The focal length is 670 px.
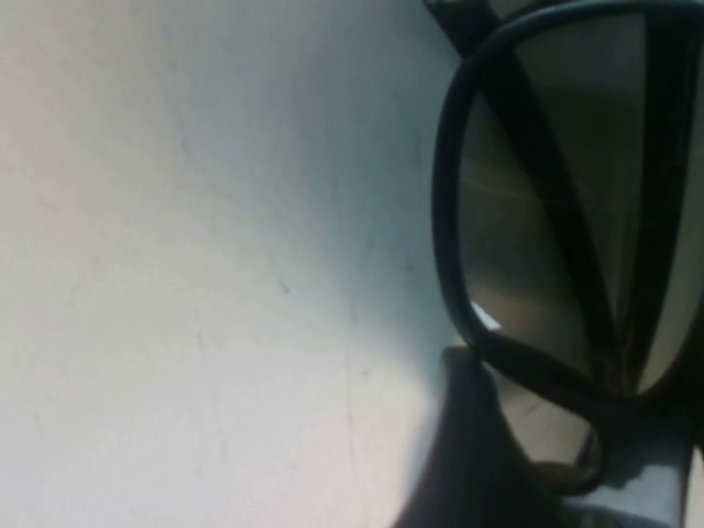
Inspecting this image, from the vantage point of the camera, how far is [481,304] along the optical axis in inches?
4.71

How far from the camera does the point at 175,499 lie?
14.7 centimetres

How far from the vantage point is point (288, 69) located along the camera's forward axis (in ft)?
0.410

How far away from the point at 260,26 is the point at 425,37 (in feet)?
0.099

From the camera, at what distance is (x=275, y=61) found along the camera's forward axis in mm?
124

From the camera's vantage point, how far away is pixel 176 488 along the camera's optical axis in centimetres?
14.6

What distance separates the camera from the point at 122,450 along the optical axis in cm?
14.3

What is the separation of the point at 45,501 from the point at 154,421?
30 millimetres

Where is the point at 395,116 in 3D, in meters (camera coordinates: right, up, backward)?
(0.008, 0.029, -0.121)

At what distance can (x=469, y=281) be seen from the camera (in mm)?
119

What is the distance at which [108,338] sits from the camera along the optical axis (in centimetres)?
13.7

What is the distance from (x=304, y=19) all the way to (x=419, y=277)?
52mm

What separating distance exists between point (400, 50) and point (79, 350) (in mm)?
87

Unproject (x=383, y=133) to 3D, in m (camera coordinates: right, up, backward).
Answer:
(0.006, 0.027, -0.123)

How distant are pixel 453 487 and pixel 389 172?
0.064 m

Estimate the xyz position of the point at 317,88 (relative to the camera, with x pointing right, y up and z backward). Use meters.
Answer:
(-0.006, 0.036, -0.126)

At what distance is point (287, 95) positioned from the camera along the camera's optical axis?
0.126 metres
